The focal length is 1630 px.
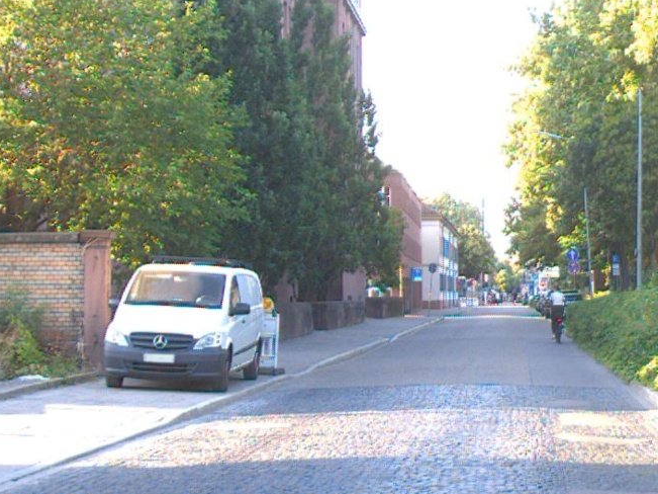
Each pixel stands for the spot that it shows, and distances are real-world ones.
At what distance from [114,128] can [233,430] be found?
1083 cm

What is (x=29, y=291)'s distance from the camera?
27.9 metres

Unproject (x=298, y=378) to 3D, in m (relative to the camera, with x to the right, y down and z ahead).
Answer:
(-0.54, 2.24, 29.51)

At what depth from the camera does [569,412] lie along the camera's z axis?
65.7ft

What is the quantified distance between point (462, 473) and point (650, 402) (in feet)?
30.6

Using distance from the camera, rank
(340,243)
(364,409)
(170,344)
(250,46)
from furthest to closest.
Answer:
(340,243), (250,46), (170,344), (364,409)

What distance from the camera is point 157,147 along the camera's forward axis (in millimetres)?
29490

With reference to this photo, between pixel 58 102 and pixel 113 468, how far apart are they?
1417cm

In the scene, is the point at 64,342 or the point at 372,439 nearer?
the point at 372,439

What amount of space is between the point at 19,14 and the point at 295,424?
11493 millimetres

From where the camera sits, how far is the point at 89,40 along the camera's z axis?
27.8 meters

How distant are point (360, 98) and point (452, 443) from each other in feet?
181

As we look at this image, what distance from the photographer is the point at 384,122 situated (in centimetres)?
7041

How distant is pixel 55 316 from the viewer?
28.3m

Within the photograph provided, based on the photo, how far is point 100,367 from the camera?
27.9 metres

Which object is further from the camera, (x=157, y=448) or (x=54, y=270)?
(x=54, y=270)

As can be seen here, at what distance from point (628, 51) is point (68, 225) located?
16.1 meters

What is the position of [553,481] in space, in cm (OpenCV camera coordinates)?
(172, 172, 1241)

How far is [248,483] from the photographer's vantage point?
41.6 ft

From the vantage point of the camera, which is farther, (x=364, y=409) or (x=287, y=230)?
(x=287, y=230)

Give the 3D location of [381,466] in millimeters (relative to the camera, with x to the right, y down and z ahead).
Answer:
(435, 1744, 13676)

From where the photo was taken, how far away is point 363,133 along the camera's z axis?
69799 millimetres

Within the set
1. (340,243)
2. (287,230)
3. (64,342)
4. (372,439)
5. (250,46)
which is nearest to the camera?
(372,439)
